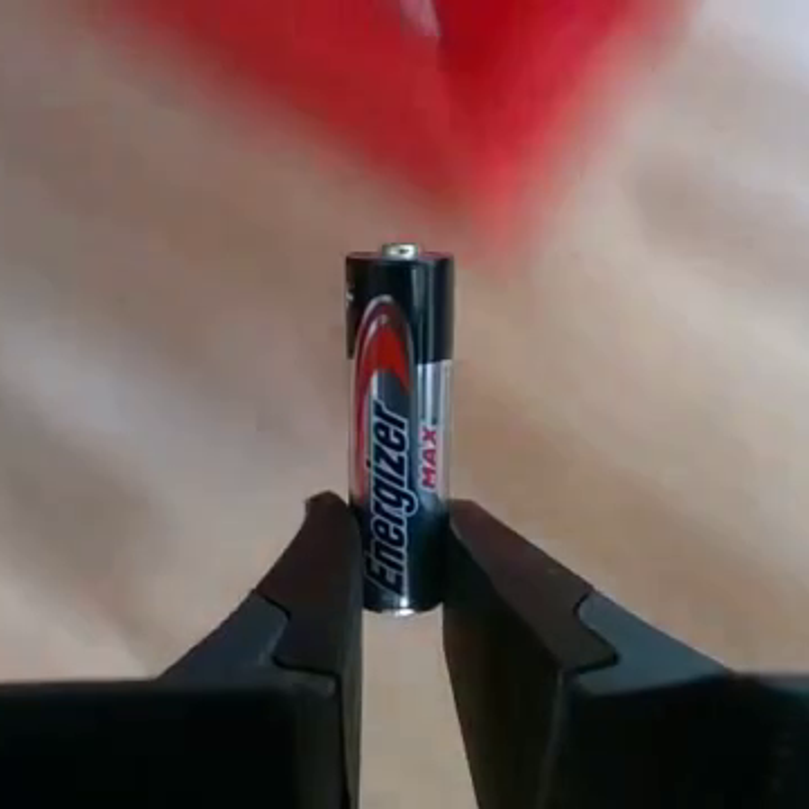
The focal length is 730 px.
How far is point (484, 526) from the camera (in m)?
0.094
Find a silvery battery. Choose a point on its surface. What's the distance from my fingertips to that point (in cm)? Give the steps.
Where the fingertips would meet: pixel (413, 530), depth ≈ 10.9 cm
Silvery battery: pixel (401, 277), depth ≈ 9.1 cm
Forward = object depth - fingertip depth = 9.1 - 10.9 = -1.8 cm
Right of the fingertips ≈ -0.3 cm
Down from the fingertips ≈ -3.5 cm
Total distance = √(forward² + right² + down²) = √((-1.8)² + (-0.3)² + (-3.5)²) = 3.9 cm
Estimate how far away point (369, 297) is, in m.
0.093
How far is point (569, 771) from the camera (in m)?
0.060
